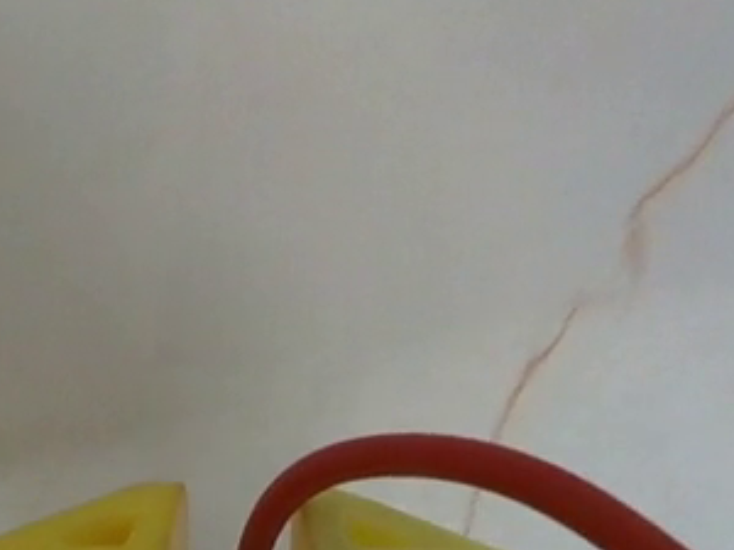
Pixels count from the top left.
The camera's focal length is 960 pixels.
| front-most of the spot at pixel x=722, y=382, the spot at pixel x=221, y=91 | The spot at pixel x=221, y=91. |
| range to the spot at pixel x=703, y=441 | 14 centimeters. |
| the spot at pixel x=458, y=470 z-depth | 12 centimeters. |
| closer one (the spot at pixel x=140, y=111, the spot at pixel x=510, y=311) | The spot at pixel x=140, y=111. |
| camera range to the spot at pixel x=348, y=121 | 12 centimeters. |
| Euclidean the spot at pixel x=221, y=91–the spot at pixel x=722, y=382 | 8 centimeters. |
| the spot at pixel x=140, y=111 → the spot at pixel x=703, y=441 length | 9 centimeters. |
